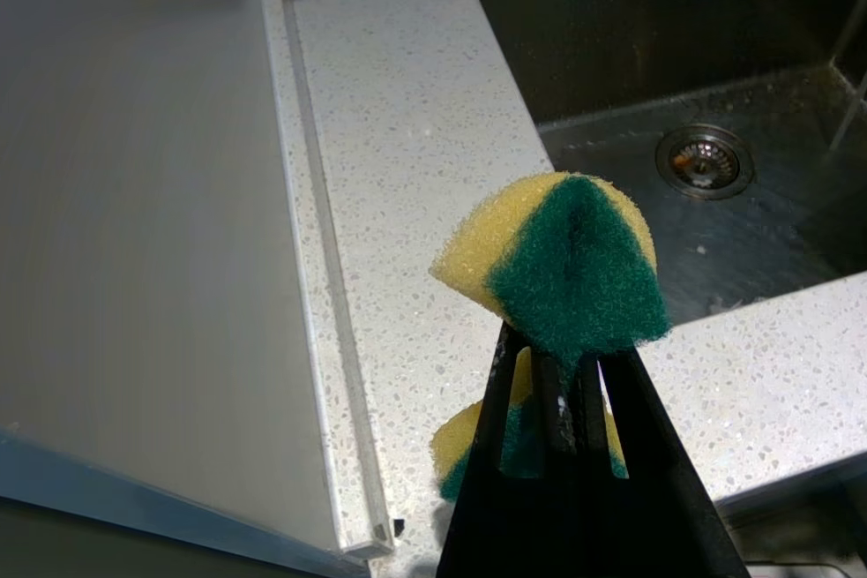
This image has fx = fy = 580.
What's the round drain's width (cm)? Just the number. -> 12
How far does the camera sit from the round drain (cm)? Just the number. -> 70
